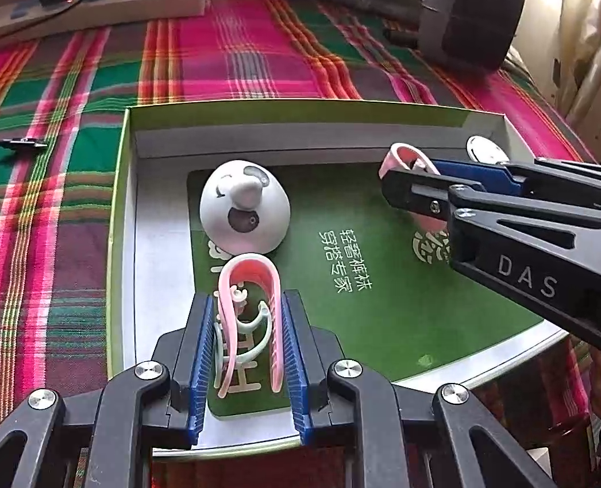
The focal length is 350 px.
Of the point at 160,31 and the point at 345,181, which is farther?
the point at 160,31

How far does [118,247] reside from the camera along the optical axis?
0.112 meters

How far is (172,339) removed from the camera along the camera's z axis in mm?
90

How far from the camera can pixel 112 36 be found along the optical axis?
24.1cm

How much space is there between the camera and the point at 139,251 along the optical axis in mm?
141

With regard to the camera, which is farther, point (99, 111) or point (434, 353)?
point (99, 111)

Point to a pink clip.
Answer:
(249,309)

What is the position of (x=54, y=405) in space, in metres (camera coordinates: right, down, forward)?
(-0.051, 0.037, 0.057)

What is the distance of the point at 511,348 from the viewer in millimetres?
155

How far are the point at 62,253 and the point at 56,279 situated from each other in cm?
1.3

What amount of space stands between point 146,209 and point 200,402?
0.105 meters

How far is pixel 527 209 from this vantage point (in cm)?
9.8

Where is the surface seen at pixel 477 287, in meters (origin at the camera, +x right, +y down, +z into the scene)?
(0.094, 0.024, 0.171)

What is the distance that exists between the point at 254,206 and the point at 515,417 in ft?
0.538

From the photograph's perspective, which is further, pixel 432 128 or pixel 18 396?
pixel 432 128

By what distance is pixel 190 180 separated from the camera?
0.167 metres

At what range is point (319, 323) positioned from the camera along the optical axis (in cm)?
14.3

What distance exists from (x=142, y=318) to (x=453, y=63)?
359mm
